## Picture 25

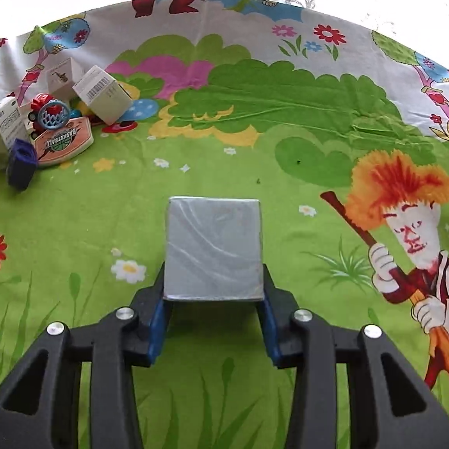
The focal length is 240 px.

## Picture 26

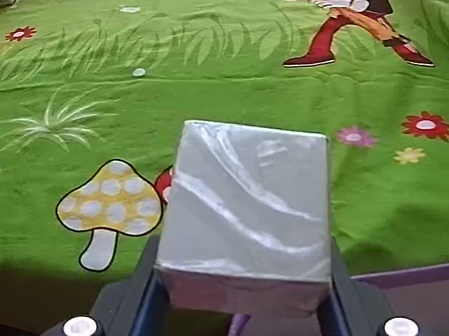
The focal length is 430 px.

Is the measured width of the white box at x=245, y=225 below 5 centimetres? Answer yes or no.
yes
